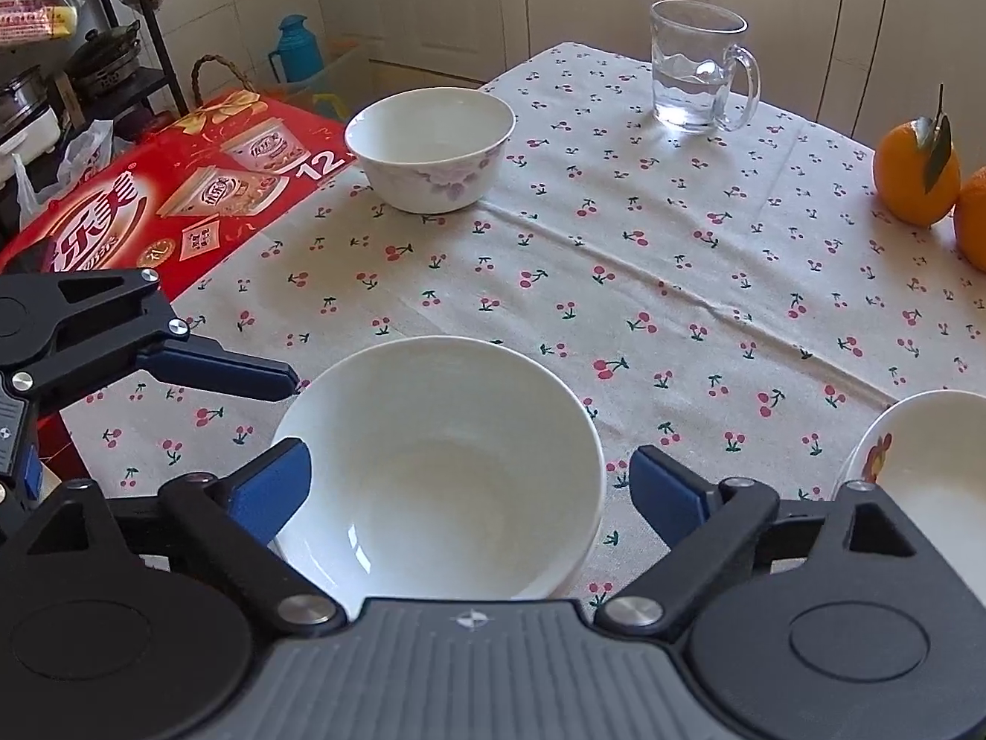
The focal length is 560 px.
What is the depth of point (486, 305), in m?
0.316
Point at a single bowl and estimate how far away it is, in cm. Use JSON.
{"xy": [431, 146], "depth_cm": 39.4}
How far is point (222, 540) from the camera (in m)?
0.070
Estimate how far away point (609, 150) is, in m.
0.413
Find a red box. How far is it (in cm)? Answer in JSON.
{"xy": [149, 213], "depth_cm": 47.5}
